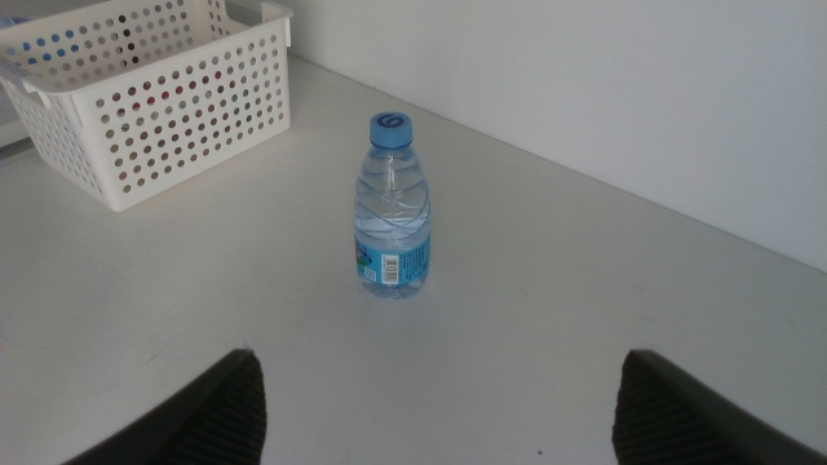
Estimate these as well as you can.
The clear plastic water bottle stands 161mm high.
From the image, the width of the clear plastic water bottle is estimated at 60mm.
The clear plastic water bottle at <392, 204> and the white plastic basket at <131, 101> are 267mm apart.
